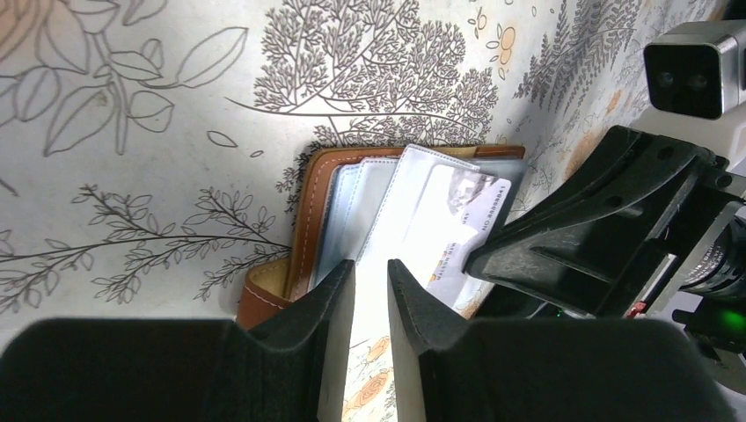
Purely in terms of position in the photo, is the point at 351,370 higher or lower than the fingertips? lower
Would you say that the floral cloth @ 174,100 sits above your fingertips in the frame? yes
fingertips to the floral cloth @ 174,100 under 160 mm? yes
